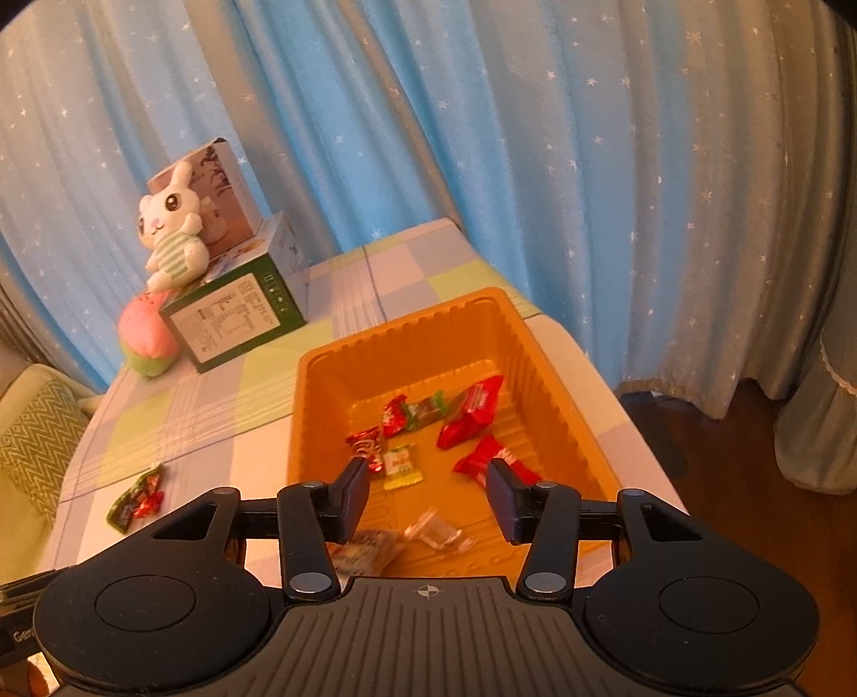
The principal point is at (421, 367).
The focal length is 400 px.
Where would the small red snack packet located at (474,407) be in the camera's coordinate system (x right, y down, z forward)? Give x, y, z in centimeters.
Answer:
(3.9, 2.9, 31.8)
